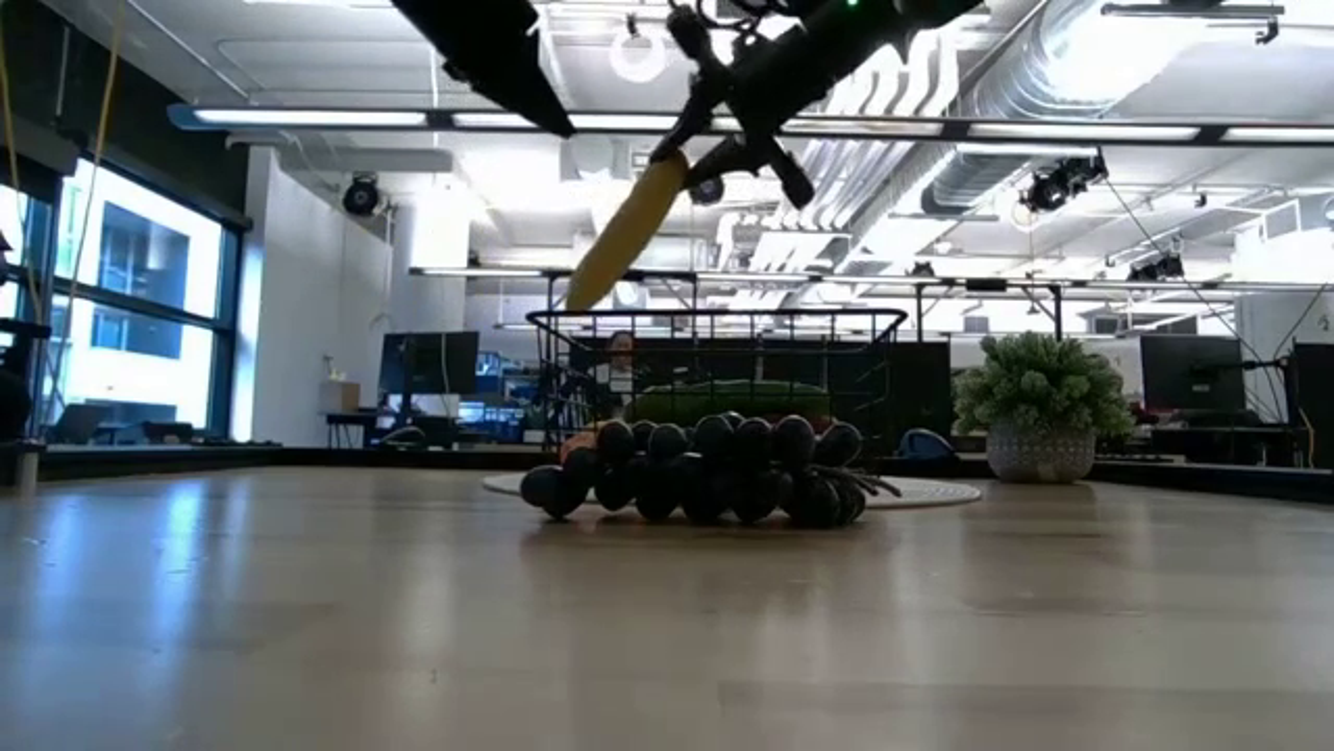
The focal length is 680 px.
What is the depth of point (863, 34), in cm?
50.2
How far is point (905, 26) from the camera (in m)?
0.49
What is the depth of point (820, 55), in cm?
51.8
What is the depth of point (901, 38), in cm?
49.0
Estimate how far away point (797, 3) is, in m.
0.55
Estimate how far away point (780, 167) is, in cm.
58.7
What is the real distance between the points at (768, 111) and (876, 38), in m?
0.09
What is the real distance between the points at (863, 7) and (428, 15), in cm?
30.8
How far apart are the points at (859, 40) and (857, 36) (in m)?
0.004
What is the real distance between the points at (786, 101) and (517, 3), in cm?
21.8
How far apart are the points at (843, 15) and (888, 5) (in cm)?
3.3
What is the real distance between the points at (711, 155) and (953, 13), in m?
0.21
